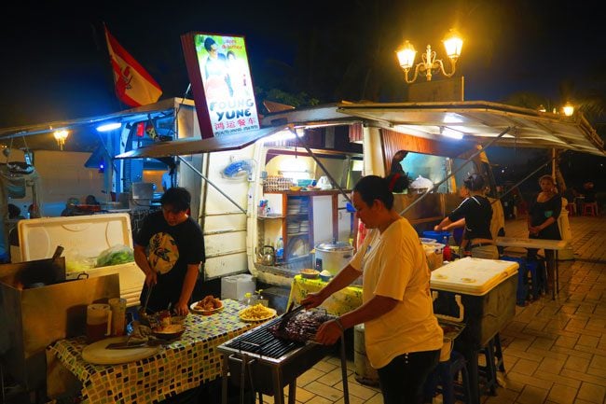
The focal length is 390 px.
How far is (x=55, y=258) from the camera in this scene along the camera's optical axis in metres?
3.98

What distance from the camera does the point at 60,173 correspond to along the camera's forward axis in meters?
18.7

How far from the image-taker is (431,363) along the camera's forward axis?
268 centimetres

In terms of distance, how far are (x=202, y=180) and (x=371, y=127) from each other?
3567 mm

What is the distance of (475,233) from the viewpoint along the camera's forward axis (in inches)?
269

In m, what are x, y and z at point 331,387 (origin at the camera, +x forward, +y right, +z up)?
(4.71, 0.35, -2.25)

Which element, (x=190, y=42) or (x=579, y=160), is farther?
(x=579, y=160)

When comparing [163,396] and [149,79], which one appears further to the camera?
[149,79]

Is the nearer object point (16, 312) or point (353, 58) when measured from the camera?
point (16, 312)

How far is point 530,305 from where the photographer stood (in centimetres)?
764

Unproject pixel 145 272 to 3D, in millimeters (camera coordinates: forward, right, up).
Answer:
(4211, -1705, -769)

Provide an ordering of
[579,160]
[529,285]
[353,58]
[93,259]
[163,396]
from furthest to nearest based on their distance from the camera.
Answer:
[579,160] > [353,58] > [529,285] > [93,259] > [163,396]

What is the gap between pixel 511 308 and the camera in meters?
4.71

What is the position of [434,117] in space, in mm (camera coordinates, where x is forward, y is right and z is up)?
(4984, 1695, 1090)

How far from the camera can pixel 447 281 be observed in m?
3.97

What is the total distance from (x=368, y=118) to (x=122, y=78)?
610 centimetres

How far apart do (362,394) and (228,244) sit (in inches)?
172

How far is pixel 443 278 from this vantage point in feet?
13.4

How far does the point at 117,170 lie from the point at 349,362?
27.6 ft

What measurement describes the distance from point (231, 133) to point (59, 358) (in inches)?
163

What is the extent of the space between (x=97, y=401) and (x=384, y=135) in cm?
505

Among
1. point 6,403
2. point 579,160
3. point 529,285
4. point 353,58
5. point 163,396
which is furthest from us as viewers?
point 579,160

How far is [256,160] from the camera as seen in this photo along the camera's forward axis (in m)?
8.06
